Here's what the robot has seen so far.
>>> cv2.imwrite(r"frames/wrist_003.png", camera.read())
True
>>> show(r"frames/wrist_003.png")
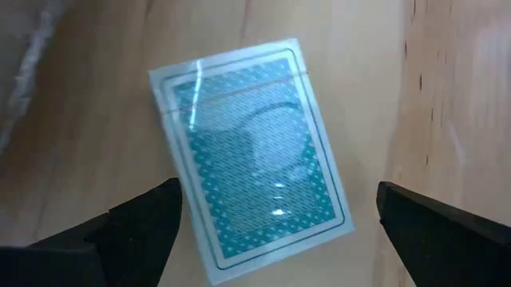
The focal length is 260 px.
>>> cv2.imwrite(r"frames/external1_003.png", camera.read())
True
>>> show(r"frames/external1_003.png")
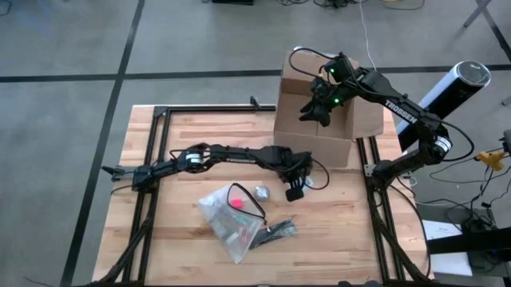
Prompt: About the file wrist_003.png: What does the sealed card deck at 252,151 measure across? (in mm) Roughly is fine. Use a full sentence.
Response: From the image, the width of the sealed card deck at 252,151 is estimated at 63 mm.

